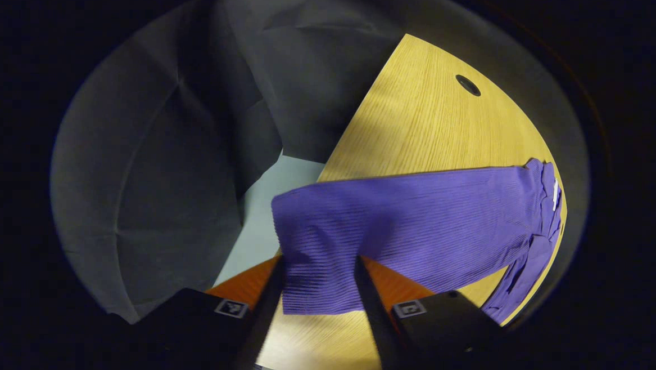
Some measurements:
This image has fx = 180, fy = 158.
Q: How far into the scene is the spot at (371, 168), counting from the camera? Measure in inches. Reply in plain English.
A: 5.4 inches from the camera.
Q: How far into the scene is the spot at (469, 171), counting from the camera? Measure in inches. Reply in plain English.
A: 5.5 inches from the camera.
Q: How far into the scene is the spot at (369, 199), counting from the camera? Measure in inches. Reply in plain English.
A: 5.1 inches from the camera.
